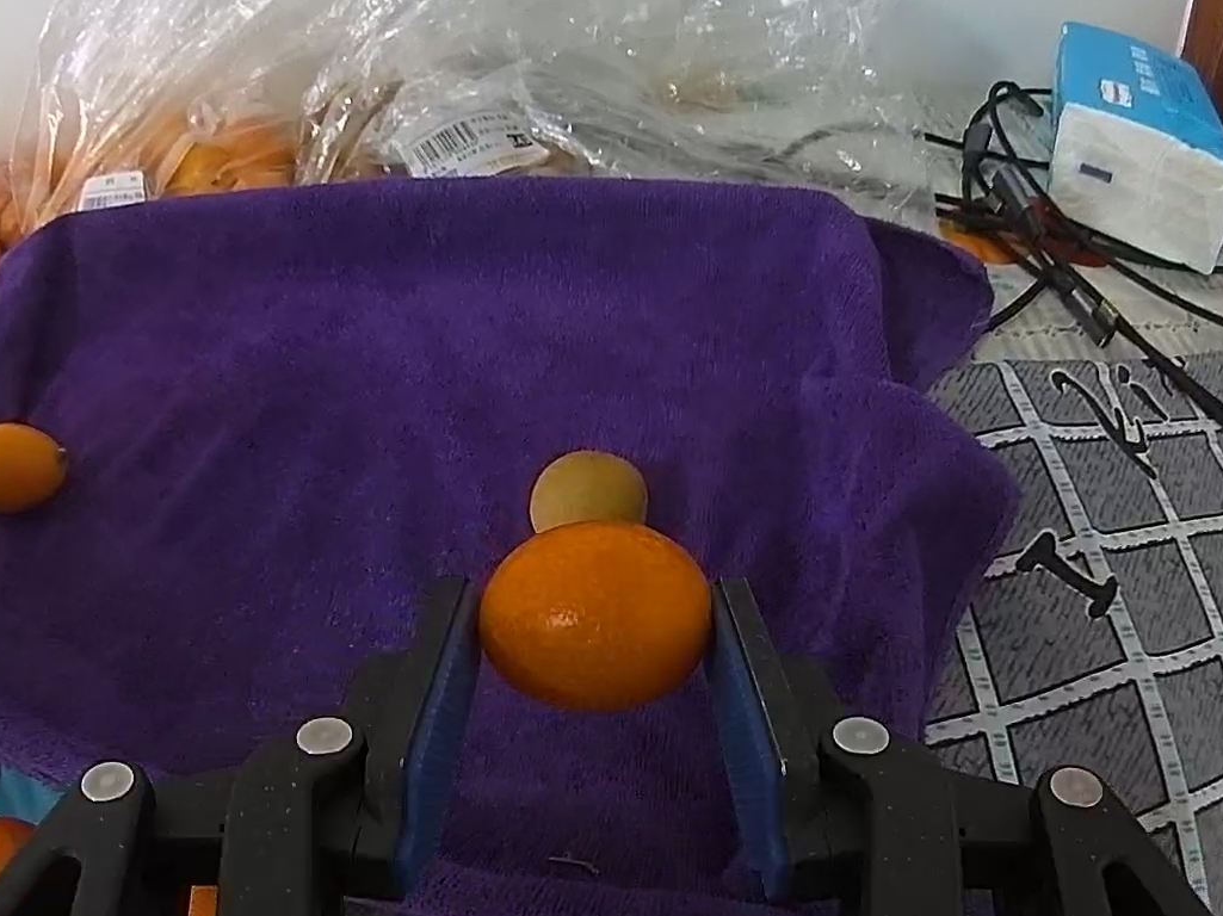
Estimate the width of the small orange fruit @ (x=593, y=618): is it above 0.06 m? No.
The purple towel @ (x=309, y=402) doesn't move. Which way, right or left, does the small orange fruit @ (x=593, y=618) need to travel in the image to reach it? Left.
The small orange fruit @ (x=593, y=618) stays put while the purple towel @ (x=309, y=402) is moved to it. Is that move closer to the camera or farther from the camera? Closer.
